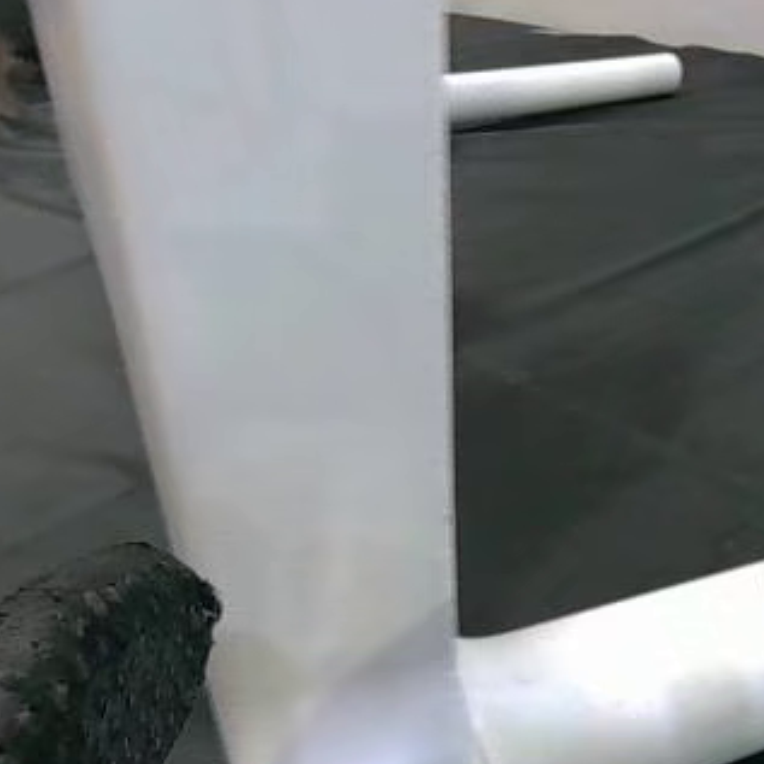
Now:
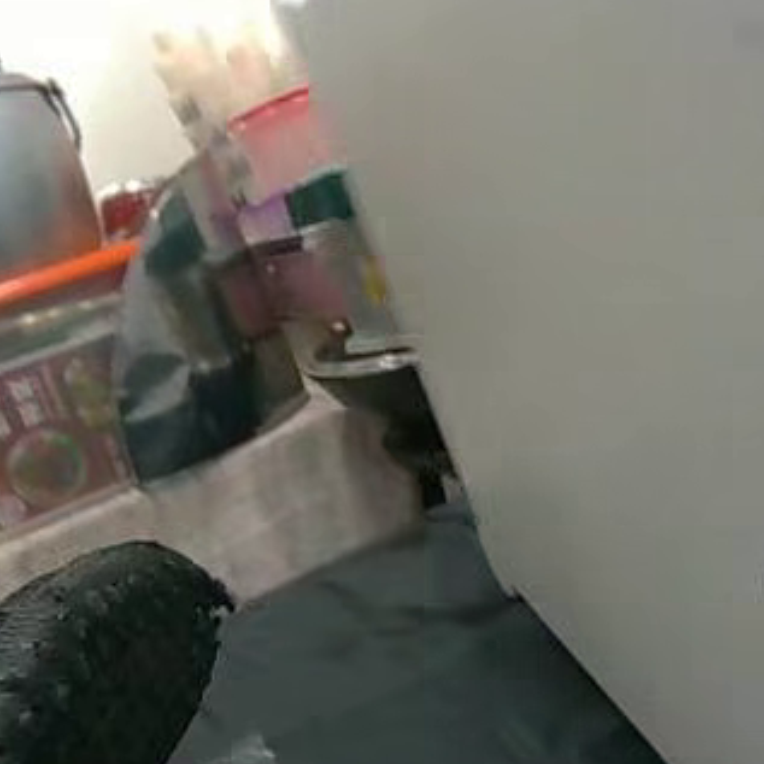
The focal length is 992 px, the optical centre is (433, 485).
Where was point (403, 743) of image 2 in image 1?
out of view
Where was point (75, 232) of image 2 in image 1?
out of view
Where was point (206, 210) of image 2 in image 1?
out of view
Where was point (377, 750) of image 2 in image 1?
out of view
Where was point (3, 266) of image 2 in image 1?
out of view
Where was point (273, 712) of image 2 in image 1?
out of view
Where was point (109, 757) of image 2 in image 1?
on the gripper
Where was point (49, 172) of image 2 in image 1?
out of view
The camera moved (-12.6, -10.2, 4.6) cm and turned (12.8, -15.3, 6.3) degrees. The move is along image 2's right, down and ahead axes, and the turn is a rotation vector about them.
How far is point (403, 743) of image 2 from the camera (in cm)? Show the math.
In image 1: out of view, so can't triangulate
Depth by eye: about 51.9 cm
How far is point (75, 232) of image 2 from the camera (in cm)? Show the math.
In image 1: out of view, so can't triangulate
Depth by eye: about 123.9 cm
